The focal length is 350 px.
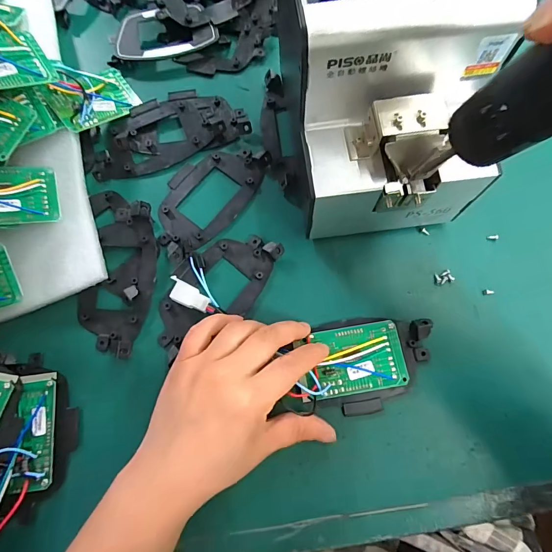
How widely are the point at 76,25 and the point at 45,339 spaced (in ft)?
1.127

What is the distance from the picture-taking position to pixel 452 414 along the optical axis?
0.870ft

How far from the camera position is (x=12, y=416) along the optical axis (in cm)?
26.3

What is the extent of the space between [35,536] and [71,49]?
452mm

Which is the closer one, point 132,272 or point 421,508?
point 421,508

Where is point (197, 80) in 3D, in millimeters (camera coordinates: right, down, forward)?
(-80, -198, 359)

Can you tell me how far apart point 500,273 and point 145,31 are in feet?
1.368

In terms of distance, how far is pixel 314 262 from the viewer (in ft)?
0.976

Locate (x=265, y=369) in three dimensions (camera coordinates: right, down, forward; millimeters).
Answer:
(-7, 61, 231)

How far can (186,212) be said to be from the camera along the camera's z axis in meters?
0.319

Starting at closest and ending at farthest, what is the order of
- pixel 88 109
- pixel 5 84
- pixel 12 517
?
1. pixel 12 517
2. pixel 5 84
3. pixel 88 109

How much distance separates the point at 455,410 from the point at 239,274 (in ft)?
0.647

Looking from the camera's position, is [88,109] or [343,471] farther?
[88,109]

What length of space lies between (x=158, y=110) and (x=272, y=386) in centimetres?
28.0

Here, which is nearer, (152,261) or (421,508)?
(421,508)

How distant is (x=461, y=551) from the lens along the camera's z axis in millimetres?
326

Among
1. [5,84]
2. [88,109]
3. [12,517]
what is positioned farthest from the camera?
[88,109]

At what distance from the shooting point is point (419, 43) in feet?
0.656

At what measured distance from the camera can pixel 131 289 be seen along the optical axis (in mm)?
288

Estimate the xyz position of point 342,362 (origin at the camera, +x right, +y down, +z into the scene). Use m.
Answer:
(0.050, 0.065, 0.269)

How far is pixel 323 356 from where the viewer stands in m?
0.261

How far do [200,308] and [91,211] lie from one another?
12.7 cm

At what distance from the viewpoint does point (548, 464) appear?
25.5cm
